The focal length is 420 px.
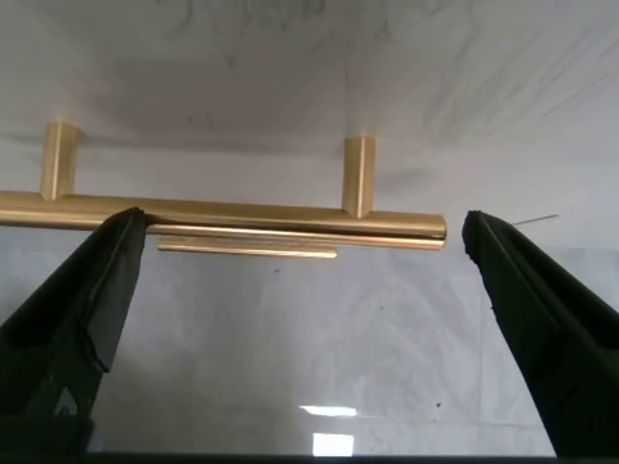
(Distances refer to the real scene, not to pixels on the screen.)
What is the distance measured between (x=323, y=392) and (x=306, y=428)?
49 mm

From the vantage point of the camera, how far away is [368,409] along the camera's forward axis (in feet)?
1.794

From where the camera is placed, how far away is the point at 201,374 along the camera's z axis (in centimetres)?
52.9

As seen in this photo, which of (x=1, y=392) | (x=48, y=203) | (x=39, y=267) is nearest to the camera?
(x=1, y=392)

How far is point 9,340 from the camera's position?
7.5cm

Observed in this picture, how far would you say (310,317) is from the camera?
0.547m

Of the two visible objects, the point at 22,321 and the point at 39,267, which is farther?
the point at 39,267

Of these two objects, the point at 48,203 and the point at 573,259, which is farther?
the point at 573,259

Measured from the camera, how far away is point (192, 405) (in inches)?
20.81

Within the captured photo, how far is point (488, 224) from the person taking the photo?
0.405 ft

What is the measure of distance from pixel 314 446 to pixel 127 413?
242mm

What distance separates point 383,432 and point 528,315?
19.94 inches

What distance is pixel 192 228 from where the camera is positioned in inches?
5.50

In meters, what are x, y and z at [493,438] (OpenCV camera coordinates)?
(0.236, 0.267, 0.562)

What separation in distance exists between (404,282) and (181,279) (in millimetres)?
291

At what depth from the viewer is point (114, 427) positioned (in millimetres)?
518

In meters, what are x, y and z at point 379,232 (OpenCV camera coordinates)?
(0.025, 0.000, 0.154)

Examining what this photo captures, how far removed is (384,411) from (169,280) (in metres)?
0.324

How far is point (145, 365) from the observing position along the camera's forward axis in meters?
0.521

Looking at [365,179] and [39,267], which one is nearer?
[365,179]

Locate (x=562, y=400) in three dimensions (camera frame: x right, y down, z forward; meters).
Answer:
(0.052, 0.035, 0.091)

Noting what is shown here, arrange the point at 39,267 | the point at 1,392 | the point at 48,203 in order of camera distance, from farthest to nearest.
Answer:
the point at 39,267
the point at 48,203
the point at 1,392

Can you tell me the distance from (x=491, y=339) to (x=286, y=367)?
27.3cm
